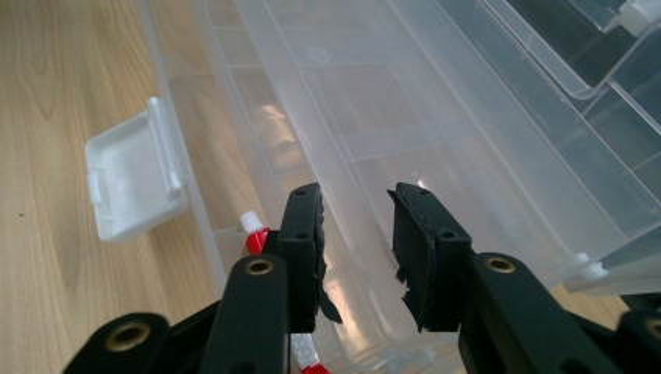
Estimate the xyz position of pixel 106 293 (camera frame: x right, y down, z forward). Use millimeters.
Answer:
(-144, 69, 217)

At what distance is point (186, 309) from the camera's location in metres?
0.227

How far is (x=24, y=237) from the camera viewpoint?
0.715 ft

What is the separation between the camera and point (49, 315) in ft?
0.660

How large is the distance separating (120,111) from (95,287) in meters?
0.152

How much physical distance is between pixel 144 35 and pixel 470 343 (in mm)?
401

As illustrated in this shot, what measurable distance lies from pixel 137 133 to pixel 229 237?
0.101 meters

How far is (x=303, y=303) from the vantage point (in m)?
0.078

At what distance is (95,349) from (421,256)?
0.212 ft

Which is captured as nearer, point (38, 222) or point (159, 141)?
point (159, 141)

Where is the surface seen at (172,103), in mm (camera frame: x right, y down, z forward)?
(-88, -47, 188)

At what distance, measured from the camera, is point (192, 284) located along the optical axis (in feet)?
0.776

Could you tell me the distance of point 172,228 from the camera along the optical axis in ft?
0.828

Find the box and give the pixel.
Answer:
[435,133]

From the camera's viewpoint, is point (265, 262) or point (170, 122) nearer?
point (265, 262)

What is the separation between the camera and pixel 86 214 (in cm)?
23.8

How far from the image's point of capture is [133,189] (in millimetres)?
191

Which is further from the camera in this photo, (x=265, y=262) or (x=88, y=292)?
(x=88, y=292)
